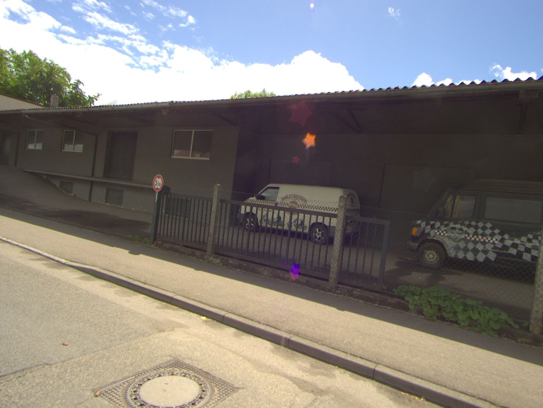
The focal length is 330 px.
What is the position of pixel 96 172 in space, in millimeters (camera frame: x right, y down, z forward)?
(-9826, -1689, 19522)

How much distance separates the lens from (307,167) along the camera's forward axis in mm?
13829

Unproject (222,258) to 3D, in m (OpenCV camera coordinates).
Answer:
(-1.08, 1.17, 7.49)

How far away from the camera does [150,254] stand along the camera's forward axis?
784 centimetres

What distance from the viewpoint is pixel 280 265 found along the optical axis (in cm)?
689

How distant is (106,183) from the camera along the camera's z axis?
1897 centimetres

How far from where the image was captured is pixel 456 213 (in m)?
8.41

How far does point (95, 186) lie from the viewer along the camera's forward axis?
64.2 feet

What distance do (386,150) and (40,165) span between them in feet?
74.1

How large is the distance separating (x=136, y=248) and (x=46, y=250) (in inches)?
70.8

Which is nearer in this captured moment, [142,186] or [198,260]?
[198,260]

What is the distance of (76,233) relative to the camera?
972 cm

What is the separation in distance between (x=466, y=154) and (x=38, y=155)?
84.1 feet

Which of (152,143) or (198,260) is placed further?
(152,143)

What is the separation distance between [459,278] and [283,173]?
8.33 m

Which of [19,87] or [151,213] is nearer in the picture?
[151,213]

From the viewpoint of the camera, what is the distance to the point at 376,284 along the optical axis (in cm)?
632

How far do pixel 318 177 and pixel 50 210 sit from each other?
11.0m

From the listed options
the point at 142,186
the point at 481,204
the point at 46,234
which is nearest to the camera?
the point at 481,204

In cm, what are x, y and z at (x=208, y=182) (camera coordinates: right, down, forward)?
(-271, -88, 1472)

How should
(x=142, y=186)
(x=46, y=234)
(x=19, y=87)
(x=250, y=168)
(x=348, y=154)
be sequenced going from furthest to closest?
1. (x=19, y=87)
2. (x=142, y=186)
3. (x=250, y=168)
4. (x=348, y=154)
5. (x=46, y=234)

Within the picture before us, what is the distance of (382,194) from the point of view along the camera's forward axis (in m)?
12.0

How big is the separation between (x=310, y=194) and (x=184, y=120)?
7.64m
